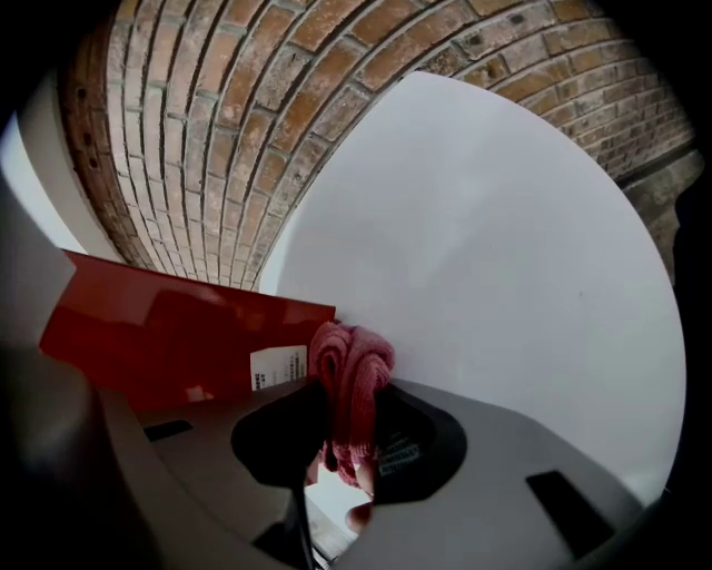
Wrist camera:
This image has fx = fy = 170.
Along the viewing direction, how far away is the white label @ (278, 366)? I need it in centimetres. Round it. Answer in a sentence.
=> The white label @ (278, 366) lies at roughly 10 centimetres from the camera.
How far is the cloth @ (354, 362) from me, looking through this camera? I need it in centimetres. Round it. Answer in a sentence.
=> The range from the camera to the cloth @ (354, 362) is 9 centimetres.
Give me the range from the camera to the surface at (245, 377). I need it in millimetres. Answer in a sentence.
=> The depth of the surface at (245, 377) is 86 millimetres.
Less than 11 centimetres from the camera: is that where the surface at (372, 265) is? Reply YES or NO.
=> NO
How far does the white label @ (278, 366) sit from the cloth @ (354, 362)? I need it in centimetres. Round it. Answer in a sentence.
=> In the real scene, the cloth @ (354, 362) and the white label @ (278, 366) are separated by 6 centimetres, point to point.
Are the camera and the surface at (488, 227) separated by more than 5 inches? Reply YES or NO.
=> NO
